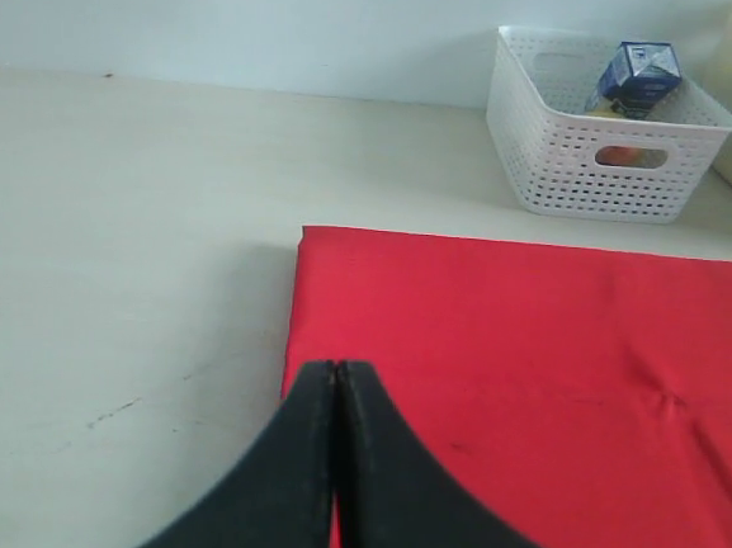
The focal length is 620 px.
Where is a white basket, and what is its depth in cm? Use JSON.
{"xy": [547, 74], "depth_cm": 64.0}
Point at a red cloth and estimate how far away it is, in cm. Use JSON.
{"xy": [570, 378], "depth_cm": 35.1}
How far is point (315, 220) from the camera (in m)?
0.47
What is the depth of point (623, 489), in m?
0.30
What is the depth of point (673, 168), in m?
0.47
